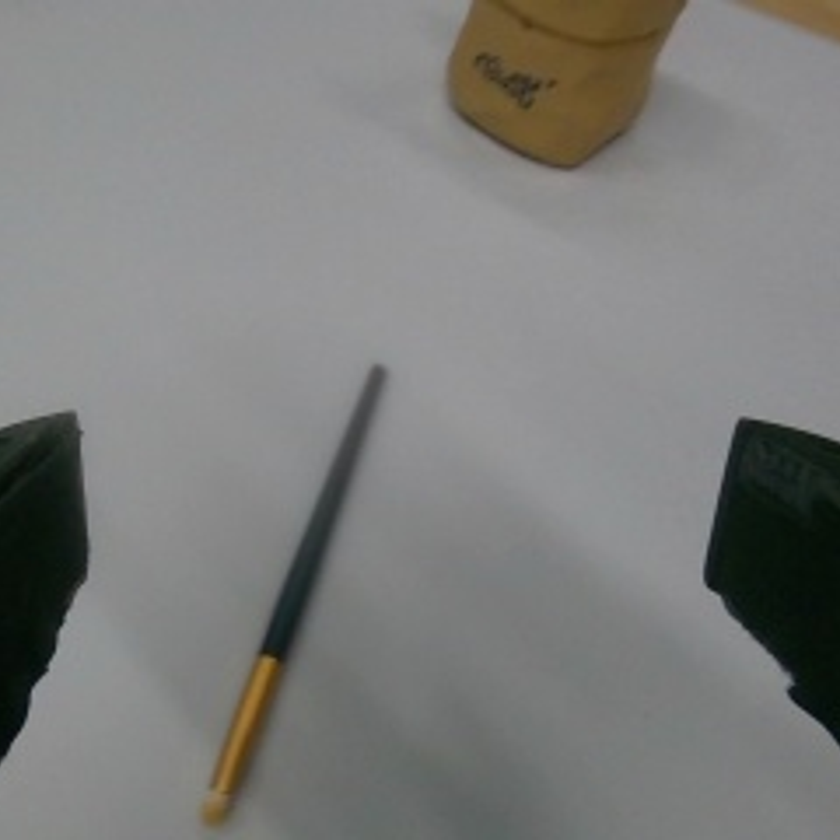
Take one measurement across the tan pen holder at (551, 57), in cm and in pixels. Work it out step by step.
Real size ≈ 8.1 cm
Edge pixels: (449, 84), (649, 84)
Size in pixels = 649 - 449 = 200 px
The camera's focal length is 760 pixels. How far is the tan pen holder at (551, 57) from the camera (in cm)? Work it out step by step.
Distance from the camera = focal length × real size / size in pixels = 760 × 8.1 / 200 = 30.8 cm
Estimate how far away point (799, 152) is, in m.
0.331
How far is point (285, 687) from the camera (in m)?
0.210
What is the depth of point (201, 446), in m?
0.253
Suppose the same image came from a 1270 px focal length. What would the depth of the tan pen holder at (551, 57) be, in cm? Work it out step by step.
Distance from the camera = focal length × real size / size in pixels = 1270 × 8.1 / 200 = 51.4 cm
